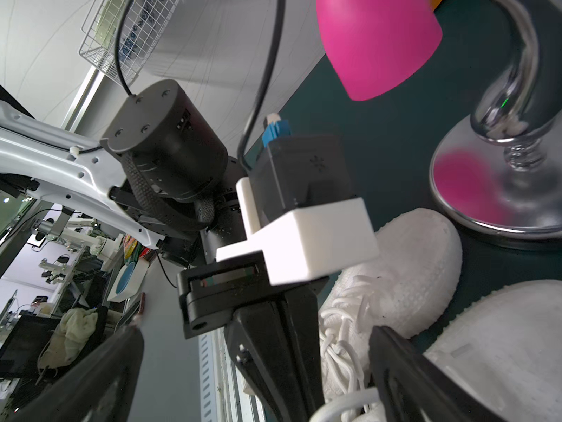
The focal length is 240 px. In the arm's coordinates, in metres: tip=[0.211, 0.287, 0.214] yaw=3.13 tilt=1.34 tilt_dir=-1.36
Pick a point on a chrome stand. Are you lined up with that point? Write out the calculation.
Chrome stand: pixel (504, 204)
Where the gripper would land if lowered vertically: (316, 368)
Gap right in the image ~ 0.134 m
Gap up in the image ~ 0.118 m
Image right, in the arm's axes = (cos(yaw), sin(yaw)) = (cos(3.13), sin(3.13)) = (-1.000, 0.012)
Image up, in the arm's axes = (-sin(yaw), cos(yaw)) = (-0.012, -1.000)
Move = gap right * image right + gap up * image up = 0.134 * (-1.000, 0.012) + 0.118 * (-0.012, -1.000) = (-0.135, -0.116) m
Target = tip + move = (0.211, 0.287) + (-0.135, -0.116) = (0.076, 0.171) m
Distance to move = sqrt((-0.135)**2 + (-0.116)**2) = 0.178 m
Lined up (within 0.02 m)? 0.178 >= 0.02, so no
